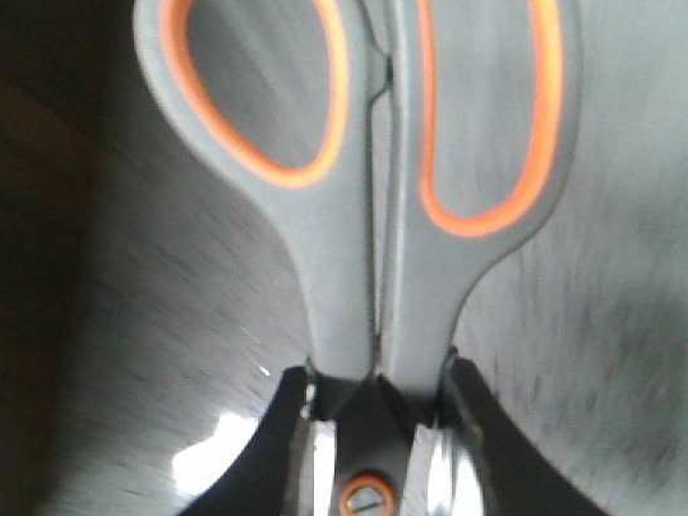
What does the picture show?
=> A close-up from a gripper's camera shows grey-handled scissors with orange trim between dark gripper fingers, above a dull grey surface.
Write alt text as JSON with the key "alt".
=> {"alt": "Grey and orange scissors at the tips of a dark gripper, over a grey surface"}
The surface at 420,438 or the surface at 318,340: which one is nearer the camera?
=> surface at 420,438
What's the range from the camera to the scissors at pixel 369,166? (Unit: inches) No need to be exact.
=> 4
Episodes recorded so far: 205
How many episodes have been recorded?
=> 205 episodes
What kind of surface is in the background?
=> A dull grey, blurry surface
